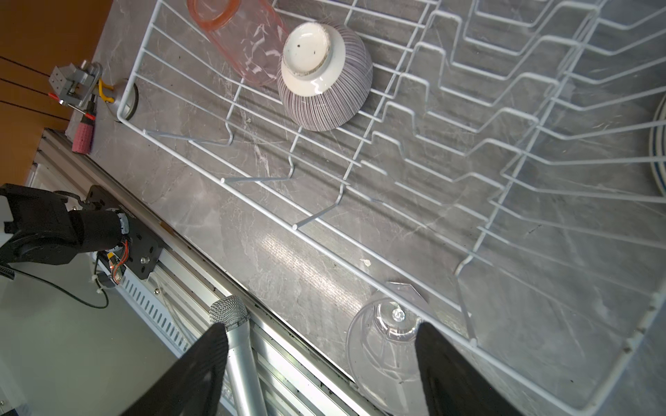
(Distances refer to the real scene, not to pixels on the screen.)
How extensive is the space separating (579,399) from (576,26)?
0.332 m

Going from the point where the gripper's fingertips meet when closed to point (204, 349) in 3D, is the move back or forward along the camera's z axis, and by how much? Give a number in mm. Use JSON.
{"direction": "back", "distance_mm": 17}

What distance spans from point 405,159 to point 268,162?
0.183 m

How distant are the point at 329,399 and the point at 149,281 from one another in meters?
0.328

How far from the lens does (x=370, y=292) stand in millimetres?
278

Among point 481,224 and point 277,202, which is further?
point 277,202

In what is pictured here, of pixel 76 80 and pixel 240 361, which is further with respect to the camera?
pixel 76 80

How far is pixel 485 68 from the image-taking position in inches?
9.91

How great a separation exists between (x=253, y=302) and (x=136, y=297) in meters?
0.229

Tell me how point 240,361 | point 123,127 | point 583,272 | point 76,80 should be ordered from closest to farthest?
point 583,272, point 240,361, point 76,80, point 123,127

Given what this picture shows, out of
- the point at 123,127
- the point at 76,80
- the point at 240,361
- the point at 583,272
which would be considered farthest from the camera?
the point at 123,127

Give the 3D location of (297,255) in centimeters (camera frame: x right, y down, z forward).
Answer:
(-3.6, 6.7, 30.8)

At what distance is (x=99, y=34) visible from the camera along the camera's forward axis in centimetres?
46.8

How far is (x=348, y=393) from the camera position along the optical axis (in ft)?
0.933

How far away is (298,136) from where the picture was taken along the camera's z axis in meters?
0.289

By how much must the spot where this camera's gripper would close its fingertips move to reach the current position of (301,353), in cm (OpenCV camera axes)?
(-3.0, 13.5, 20.9)

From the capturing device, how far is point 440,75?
0.262 m

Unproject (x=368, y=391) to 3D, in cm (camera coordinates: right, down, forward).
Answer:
(5.0, 20.9, 27.3)

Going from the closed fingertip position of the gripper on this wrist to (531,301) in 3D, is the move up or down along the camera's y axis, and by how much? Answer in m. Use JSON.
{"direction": "down", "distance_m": 0.042}

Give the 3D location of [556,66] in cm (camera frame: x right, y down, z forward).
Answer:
(23.1, -12.6, 23.3)

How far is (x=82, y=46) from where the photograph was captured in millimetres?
467

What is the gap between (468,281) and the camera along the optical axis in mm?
248

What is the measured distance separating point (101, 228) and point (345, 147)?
15.44 inches

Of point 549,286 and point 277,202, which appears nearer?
point 549,286

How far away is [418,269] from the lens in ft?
0.865

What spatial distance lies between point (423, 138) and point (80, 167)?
62.0 cm

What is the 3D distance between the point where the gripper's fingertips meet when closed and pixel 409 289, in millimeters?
200
